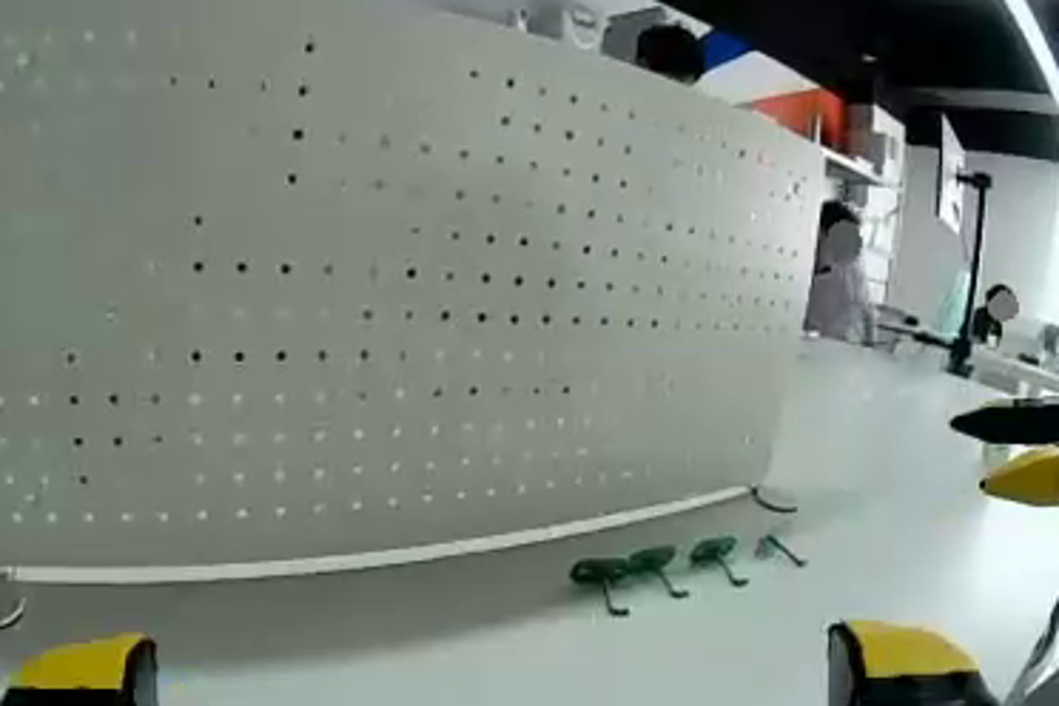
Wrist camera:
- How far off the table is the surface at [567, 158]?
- Around 0.293 meters
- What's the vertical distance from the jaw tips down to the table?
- Around 0.168 meters
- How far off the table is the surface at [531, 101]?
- Around 0.327 meters
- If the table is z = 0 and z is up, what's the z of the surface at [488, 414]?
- Around 0.112 meters
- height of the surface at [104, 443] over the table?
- Around 0.103 meters
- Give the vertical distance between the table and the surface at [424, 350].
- Around 0.158 meters
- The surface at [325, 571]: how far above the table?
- Around 0.000 meters
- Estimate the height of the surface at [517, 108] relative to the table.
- Around 0.320 meters
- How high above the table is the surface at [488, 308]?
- Around 0.187 meters
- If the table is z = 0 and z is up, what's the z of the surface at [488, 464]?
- Around 0.073 meters
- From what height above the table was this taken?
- Around 0.246 meters
